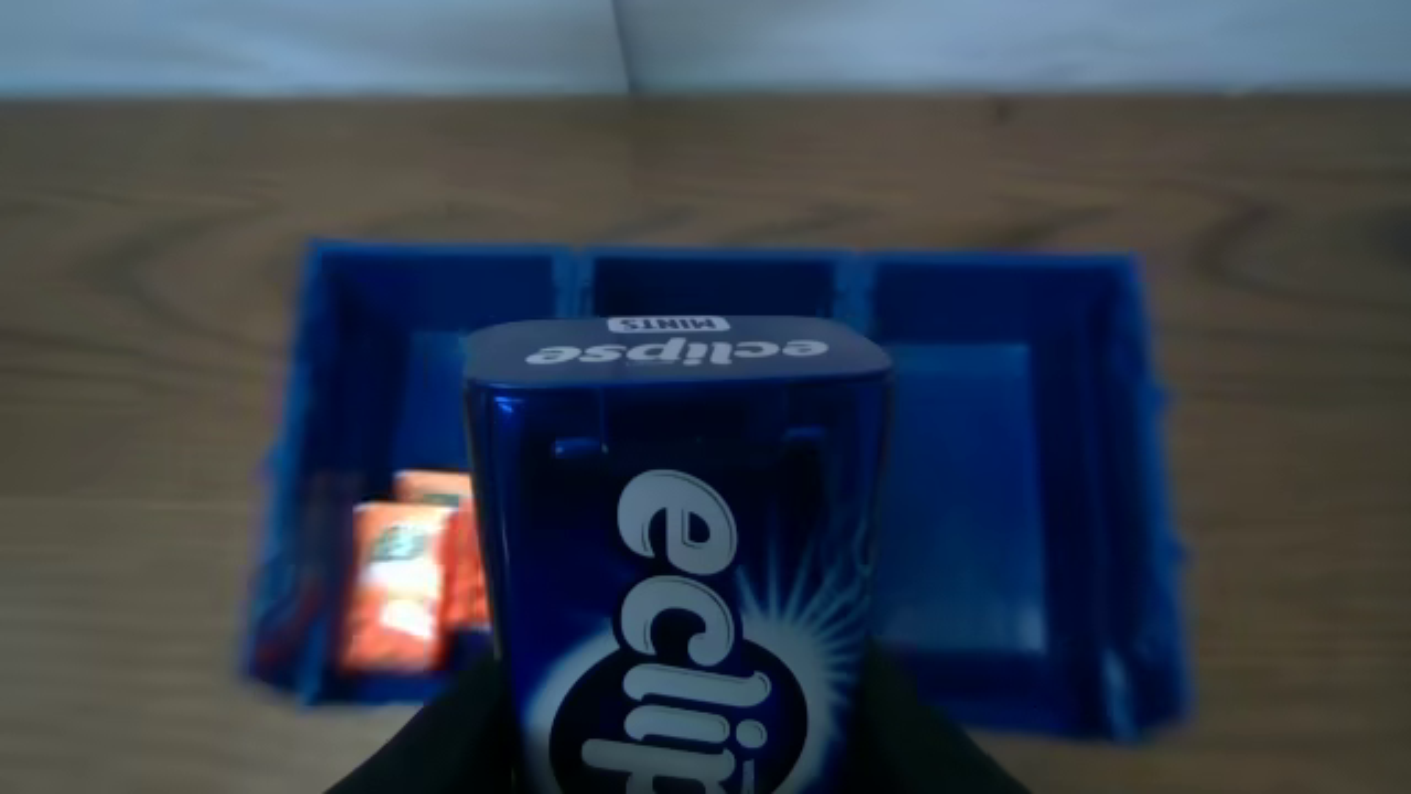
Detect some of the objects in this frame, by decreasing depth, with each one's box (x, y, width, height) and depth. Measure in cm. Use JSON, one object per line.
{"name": "blue plastic bin", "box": [245, 243, 943, 498], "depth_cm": 29.9}
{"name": "orange snack packet", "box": [395, 470, 94, 161], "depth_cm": 27.5}
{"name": "orange snack packet", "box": [340, 503, 112, 170], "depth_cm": 27.1}

